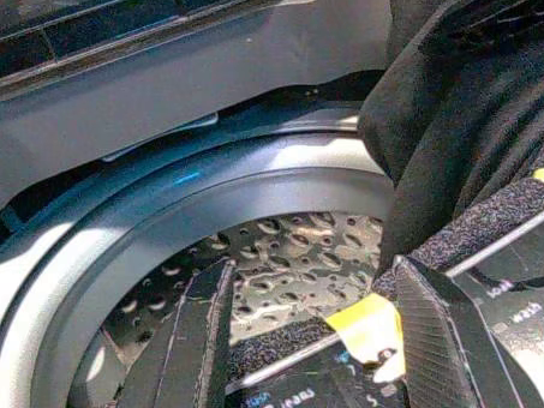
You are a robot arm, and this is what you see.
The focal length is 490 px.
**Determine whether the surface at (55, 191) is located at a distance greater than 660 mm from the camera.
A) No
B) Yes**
A) No

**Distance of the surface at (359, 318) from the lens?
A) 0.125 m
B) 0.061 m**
A) 0.125 m

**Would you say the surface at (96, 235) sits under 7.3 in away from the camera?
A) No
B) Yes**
A) No

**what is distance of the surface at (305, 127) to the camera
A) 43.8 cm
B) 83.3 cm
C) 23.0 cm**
A) 43.8 cm

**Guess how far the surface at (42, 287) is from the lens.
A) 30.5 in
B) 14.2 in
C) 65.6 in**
B) 14.2 in

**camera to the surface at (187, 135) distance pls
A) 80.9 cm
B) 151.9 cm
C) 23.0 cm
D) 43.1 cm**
D) 43.1 cm

